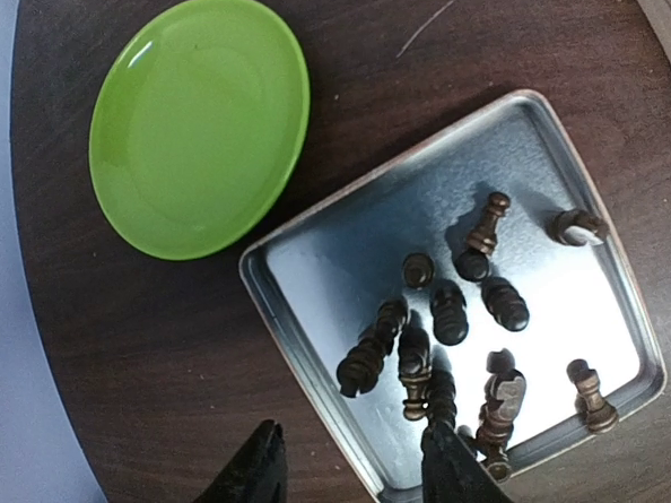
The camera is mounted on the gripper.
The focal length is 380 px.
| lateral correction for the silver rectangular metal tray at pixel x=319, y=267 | left |
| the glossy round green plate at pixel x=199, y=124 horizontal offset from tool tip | 0.09 metres to the left |
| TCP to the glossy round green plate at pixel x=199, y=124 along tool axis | 0.14 metres |
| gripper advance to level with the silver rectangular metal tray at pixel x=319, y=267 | 0.10 metres |
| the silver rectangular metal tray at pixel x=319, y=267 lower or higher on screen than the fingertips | higher |
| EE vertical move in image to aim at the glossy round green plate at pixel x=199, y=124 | up |
